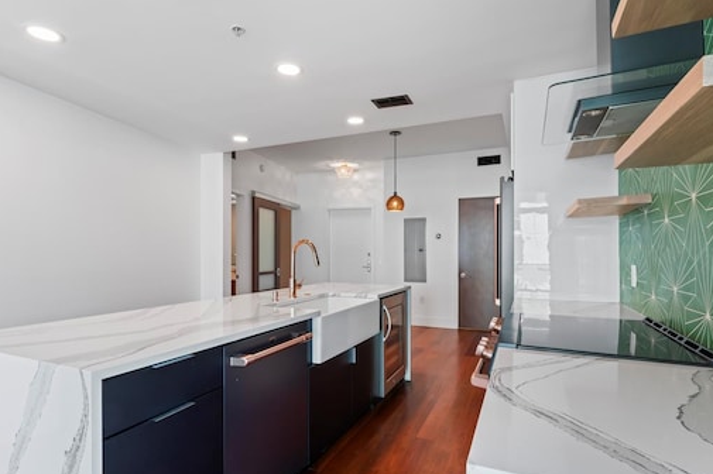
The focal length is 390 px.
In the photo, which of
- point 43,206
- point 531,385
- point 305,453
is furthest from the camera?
point 43,206

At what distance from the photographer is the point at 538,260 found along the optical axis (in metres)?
2.62

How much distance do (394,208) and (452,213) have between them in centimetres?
115

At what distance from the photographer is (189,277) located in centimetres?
450

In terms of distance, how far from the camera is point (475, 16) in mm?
2017

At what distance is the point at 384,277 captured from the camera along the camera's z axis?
657cm

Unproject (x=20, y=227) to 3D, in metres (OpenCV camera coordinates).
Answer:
(-2.46, -0.06, 2.84)

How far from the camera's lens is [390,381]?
10.3 feet

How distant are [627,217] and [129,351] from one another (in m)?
2.61

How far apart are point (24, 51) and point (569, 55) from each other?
333 centimetres

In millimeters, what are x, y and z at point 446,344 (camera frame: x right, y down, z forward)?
(1196, 1436, 5031)

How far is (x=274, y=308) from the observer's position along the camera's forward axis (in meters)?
2.15

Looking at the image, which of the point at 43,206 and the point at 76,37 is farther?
the point at 43,206

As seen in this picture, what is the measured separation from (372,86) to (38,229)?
9.01 feet

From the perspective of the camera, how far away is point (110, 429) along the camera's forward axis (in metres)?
1.05

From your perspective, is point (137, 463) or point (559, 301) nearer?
point (137, 463)

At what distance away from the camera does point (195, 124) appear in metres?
3.73

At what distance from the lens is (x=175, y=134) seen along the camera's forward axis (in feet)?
13.3

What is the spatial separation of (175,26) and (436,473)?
2.82 metres

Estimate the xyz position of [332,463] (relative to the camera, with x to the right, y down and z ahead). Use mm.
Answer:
(-139, 1318, 2183)

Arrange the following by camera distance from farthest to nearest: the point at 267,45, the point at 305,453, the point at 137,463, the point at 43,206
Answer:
1. the point at 43,206
2. the point at 267,45
3. the point at 305,453
4. the point at 137,463

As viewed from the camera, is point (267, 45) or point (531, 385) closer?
point (531, 385)

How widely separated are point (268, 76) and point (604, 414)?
8.80ft
